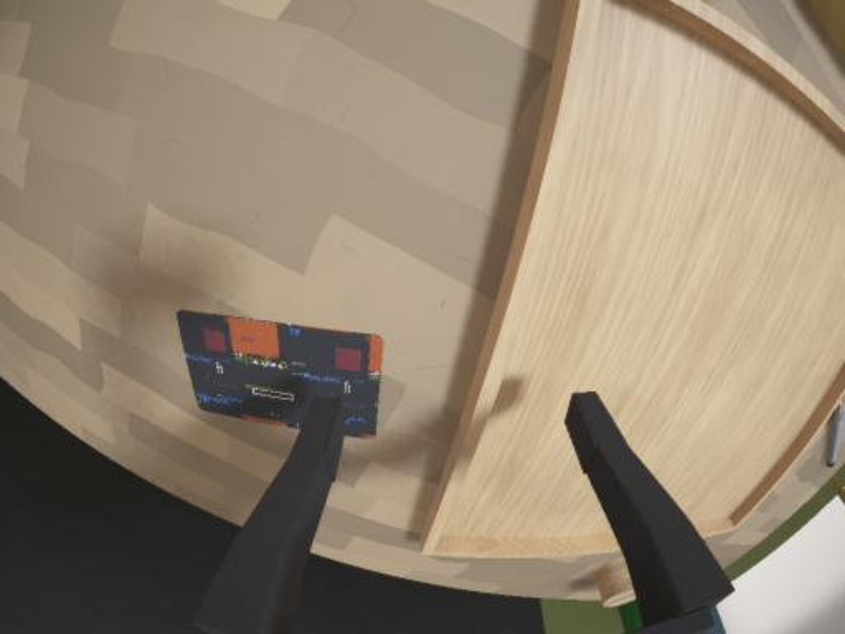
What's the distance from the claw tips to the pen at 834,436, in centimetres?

The gap is 33.4 centimetres.

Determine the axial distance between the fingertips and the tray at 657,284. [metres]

About 0.025 metres.

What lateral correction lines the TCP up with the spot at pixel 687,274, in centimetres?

About 8.8 centimetres right.

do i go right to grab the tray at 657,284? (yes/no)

Yes.

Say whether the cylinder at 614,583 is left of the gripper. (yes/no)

No.

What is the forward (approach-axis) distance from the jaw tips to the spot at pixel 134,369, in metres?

Approx. 0.030 metres.

